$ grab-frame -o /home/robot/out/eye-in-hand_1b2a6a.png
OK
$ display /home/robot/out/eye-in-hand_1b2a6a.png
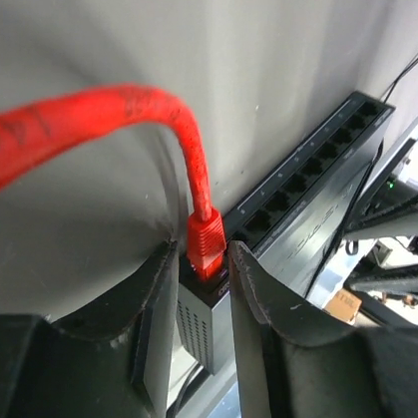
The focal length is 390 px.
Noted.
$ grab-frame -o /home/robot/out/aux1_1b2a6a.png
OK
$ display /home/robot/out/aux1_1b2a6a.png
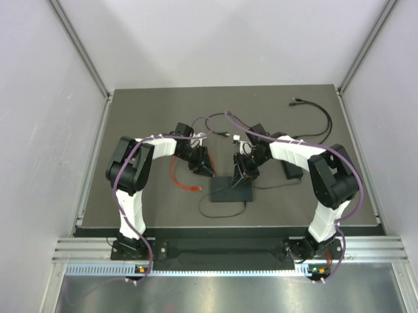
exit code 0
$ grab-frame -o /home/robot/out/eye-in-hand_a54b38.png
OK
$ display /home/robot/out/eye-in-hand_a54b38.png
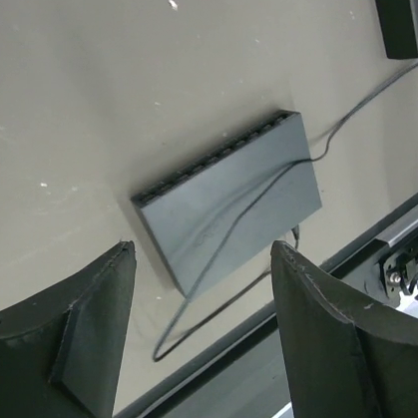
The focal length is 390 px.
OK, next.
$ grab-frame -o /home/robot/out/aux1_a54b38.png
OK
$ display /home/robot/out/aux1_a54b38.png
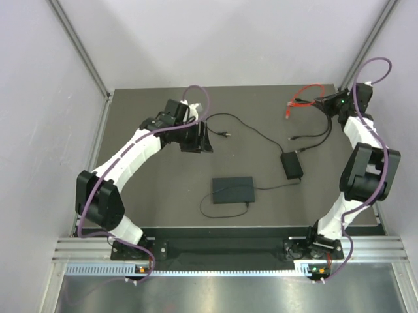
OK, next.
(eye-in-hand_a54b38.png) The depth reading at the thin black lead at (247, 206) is 0.332 m.
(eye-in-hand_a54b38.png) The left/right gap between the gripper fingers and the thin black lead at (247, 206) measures 0.039 m right.
